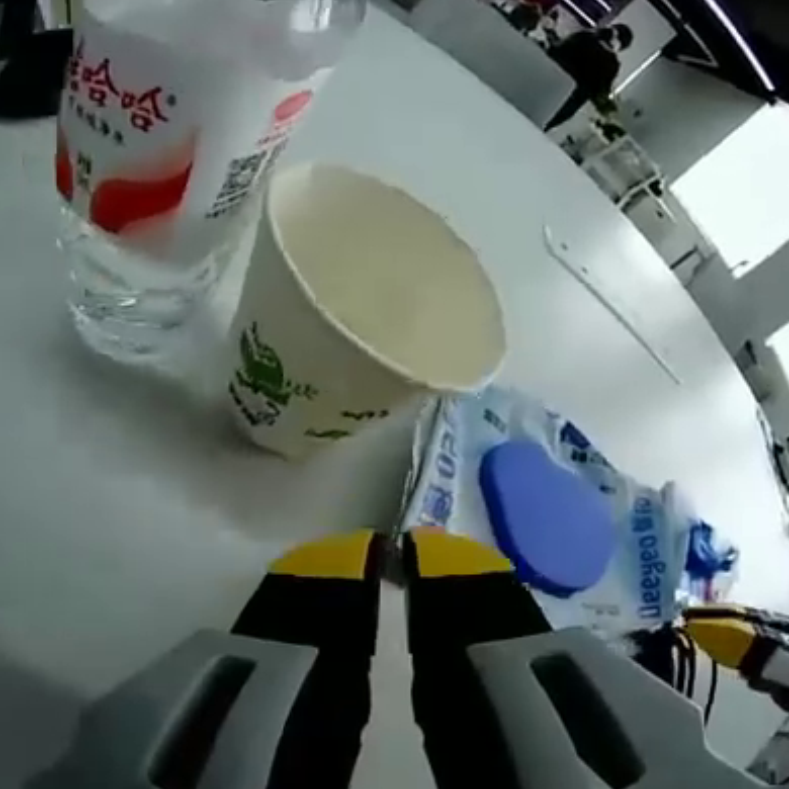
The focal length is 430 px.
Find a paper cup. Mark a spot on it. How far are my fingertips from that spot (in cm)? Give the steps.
Where the fingertips would meet: pixel (384, 510), depth ≈ 12.4 cm
Paper cup: pixel (324, 322), depth ≈ 8.4 cm
Ahead = object depth - fingertip depth = 8.4 - 12.4 = -4.0 cm
Right of the fingertips ≈ -1.1 cm
Down from the fingertips ≈ -5.5 cm
Total distance = sqrt(ahead^2 + right^2 + down^2) = sqrt((-4.0)^2 + (-1.1)^2 + (-5.5)^2) = 6.9 cm
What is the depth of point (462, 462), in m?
0.186
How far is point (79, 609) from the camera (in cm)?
8.0
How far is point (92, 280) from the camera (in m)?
0.095
